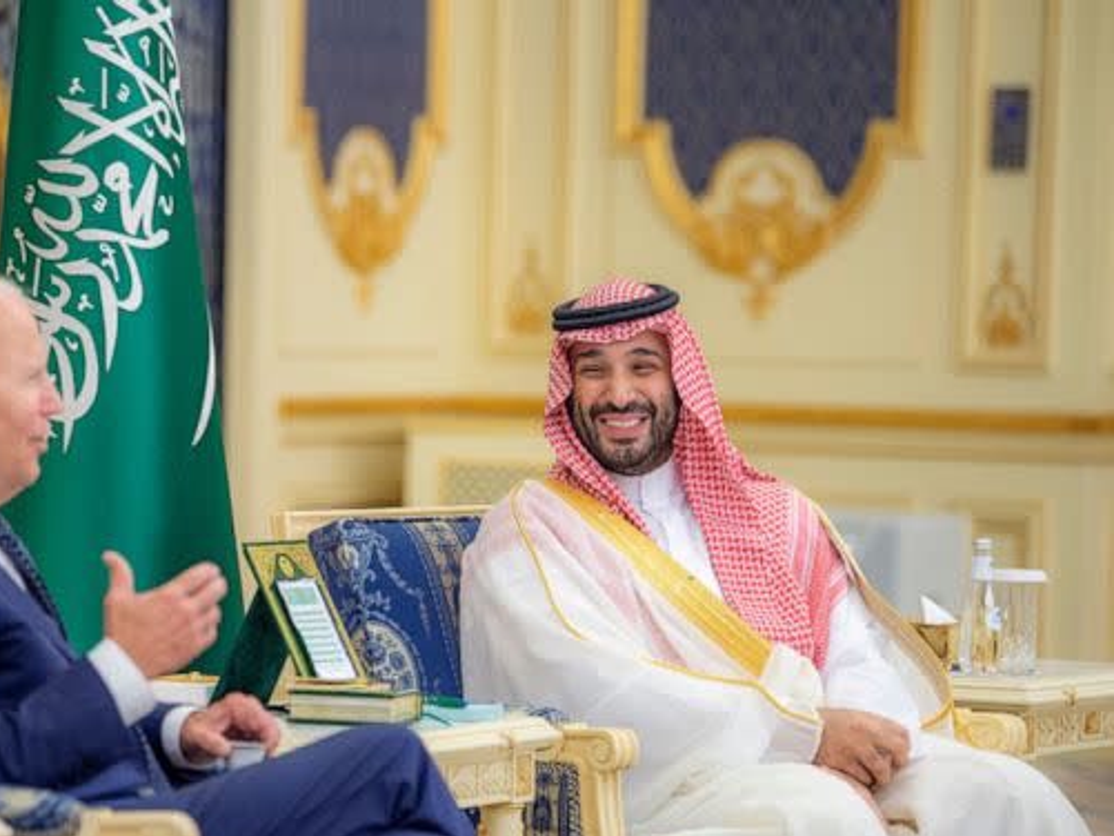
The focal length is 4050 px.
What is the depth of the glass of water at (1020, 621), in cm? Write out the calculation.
Opposite edges: (1019, 568), (1019, 674)
True size ≈ 18.0 cm
Apparent size = 674 - 568 = 106 px
Depth = focal length · true size / apparent size = 4050 · 18.0 / 106 = 687.7 cm
